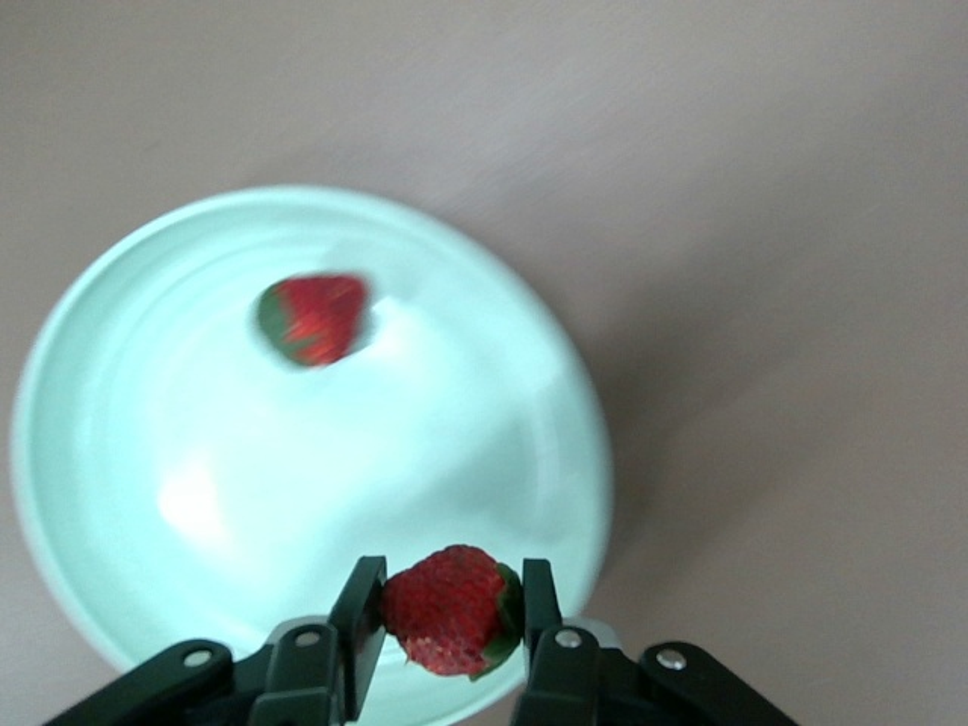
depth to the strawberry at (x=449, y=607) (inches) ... 5.5
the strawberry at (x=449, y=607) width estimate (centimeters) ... 3.3
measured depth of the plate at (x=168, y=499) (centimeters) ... 21.6
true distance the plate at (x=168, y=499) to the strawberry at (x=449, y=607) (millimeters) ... 135
